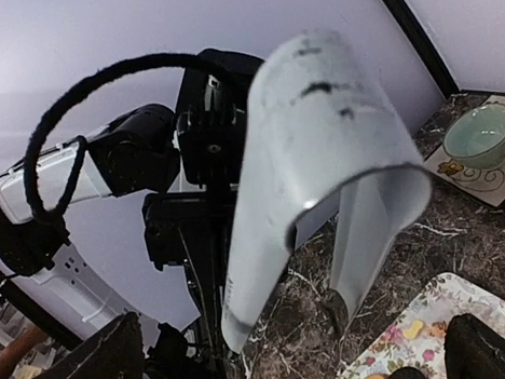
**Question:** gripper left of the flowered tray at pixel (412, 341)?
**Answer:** Yes

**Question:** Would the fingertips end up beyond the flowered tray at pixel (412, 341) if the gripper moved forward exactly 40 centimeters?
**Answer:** Yes

